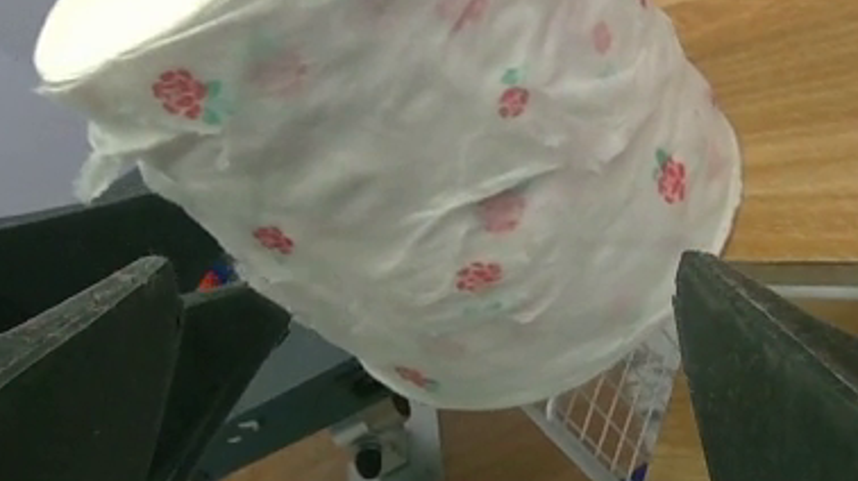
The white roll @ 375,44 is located four centimetres from the end effector's fingertips.
